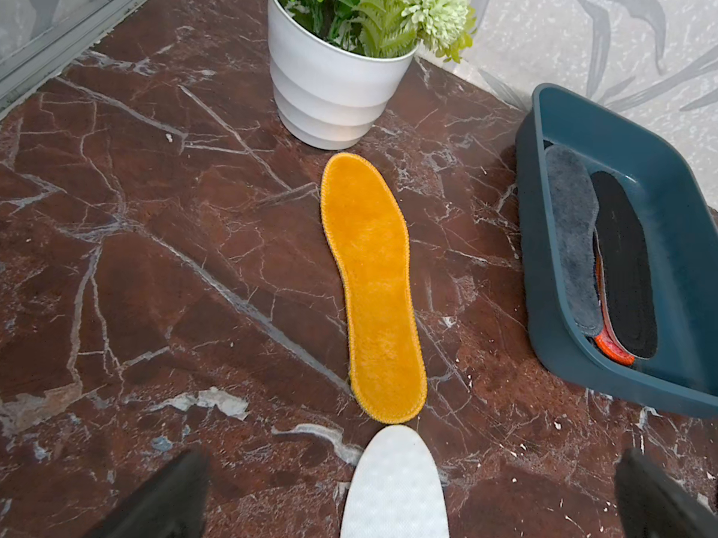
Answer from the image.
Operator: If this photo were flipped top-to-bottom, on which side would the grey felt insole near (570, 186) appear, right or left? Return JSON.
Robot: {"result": "right"}
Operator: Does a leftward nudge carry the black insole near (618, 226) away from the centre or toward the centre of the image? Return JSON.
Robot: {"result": "toward the centre"}
